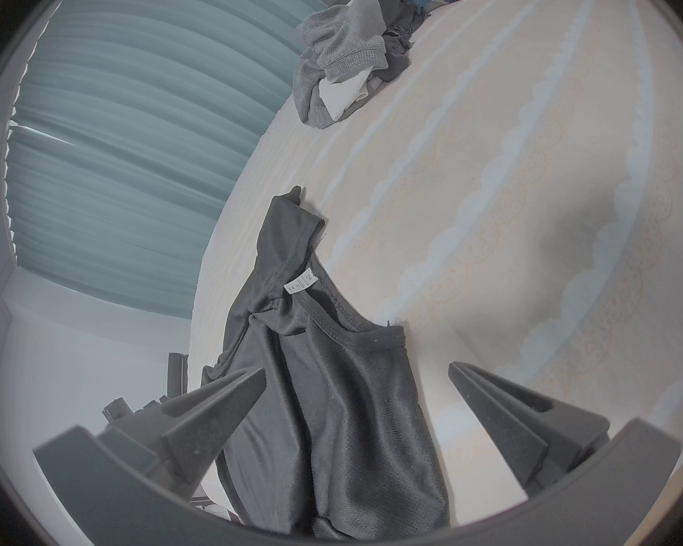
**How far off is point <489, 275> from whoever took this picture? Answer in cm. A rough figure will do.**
It's roughly 9 centimeters from the lens.

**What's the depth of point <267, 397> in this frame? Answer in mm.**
It's 203 millimeters away.

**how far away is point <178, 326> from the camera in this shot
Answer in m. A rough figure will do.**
1.97 meters from the camera.

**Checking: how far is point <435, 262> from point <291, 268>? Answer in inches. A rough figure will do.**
My estimate is 6 inches.

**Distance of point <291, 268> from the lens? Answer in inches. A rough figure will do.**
Approximately 8 inches.

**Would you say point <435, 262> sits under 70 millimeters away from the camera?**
no

